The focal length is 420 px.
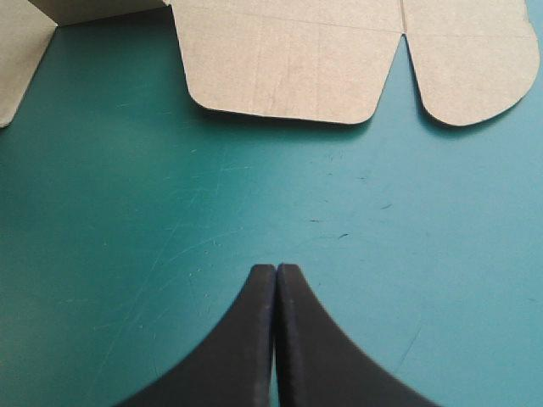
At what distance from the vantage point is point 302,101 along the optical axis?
0.940ft

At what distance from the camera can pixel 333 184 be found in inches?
10.38

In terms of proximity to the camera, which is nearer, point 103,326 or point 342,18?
point 103,326

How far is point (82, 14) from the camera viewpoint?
1.087ft

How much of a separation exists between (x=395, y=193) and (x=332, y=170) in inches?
1.63

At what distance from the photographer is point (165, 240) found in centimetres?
24.8

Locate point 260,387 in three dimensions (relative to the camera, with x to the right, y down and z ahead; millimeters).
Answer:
(-1, 31, 64)

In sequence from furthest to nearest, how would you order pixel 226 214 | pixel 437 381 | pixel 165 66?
pixel 165 66
pixel 226 214
pixel 437 381

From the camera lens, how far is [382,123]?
286mm

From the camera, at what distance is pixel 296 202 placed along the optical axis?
0.26 metres

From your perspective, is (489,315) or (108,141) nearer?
(489,315)

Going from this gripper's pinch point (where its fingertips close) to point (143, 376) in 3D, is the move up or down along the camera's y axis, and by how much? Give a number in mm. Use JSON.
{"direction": "down", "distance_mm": 65}

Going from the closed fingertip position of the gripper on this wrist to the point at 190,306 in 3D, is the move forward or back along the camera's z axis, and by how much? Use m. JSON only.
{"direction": "forward", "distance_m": 0.106}

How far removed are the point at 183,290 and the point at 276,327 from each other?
0.14m

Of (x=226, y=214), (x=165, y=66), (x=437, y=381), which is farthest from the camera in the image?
(x=165, y=66)

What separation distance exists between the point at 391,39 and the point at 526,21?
10.9cm

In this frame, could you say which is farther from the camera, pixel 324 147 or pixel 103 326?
pixel 324 147

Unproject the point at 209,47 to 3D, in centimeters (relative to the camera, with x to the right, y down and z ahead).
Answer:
(-4.4, -9.9, 30.6)

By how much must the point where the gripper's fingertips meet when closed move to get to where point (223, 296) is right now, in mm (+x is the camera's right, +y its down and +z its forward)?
(-27, 30, 108)

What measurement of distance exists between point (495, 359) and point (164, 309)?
17.2cm

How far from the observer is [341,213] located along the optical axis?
0.833ft

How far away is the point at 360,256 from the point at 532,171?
126 millimetres

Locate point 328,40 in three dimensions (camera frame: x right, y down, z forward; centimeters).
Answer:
(4.4, -10.9, 32.0)

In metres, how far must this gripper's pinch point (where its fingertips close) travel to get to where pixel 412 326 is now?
0.13

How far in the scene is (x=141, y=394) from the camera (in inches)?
2.41

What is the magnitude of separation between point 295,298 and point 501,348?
0.17 m

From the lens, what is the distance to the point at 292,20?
330mm
